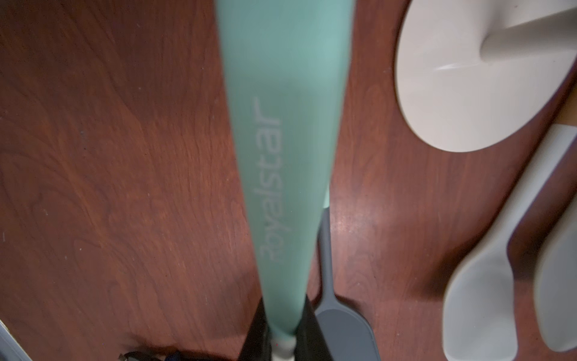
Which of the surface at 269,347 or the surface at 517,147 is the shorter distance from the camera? the surface at 269,347
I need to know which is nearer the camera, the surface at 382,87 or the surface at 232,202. the surface at 382,87
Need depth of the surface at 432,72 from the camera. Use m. 0.15 m
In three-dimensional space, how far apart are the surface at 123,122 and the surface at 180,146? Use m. 0.04 m
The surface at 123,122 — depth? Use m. 0.15 m
